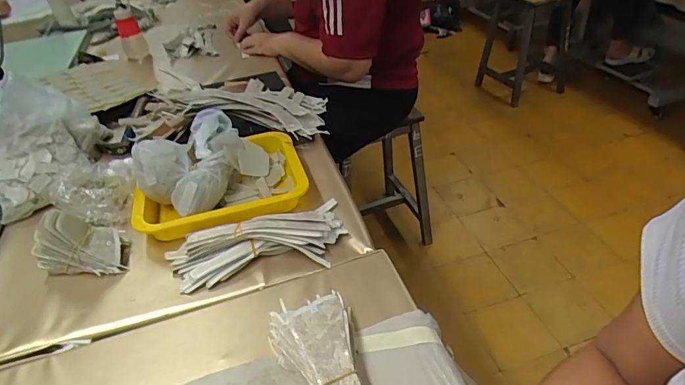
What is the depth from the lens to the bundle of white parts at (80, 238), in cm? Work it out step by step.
Edge pixels: (33, 237), (128, 268)
True size across the line of sight ≈ 13.4 cm
Apparent size = √((128 − 33)² + (268 − 237)²) = 100 px
Focal length ≈ 440 px
Distance from the camera = focal length × true size / apparent size = 440 × 13.4 / 100 = 59.0 cm
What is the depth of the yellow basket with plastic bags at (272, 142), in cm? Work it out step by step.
Edge pixels: (130, 220), (308, 175)
True size across the line of sight ≈ 28.8 cm
Apparent size = √((308 − 130)² + (220 − 175)²) = 184 px
Distance from the camera = focal length × true size / apparent size = 440 × 28.8 / 184 = 68.9 cm
